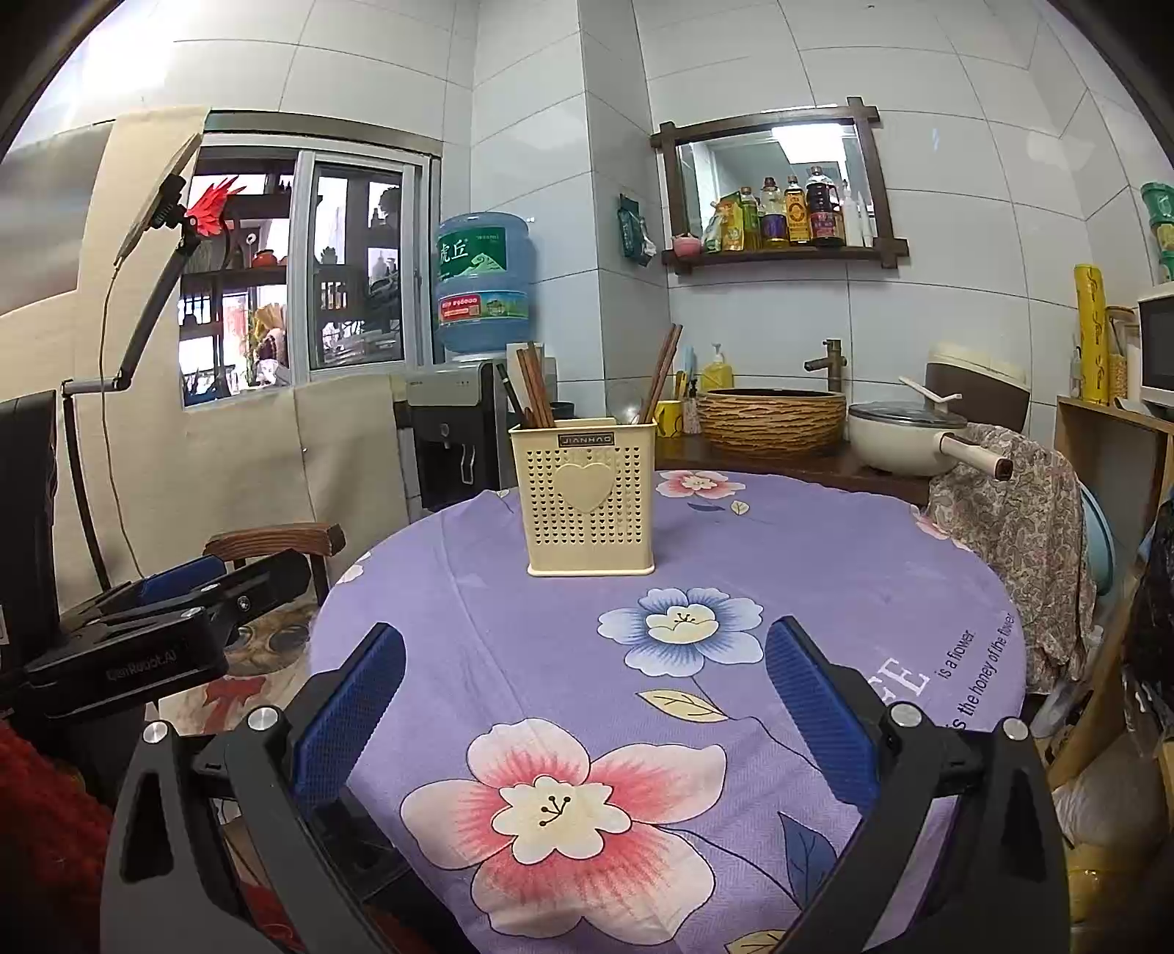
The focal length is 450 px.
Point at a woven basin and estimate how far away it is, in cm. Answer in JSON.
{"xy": [771, 423], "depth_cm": 89.8}
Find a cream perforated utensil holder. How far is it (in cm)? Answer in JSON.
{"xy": [584, 500], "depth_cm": 44.0}
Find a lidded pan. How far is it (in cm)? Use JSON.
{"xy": [910, 437], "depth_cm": 68.5}
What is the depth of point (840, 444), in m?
1.074
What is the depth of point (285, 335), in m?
0.969
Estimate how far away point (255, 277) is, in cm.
88.3
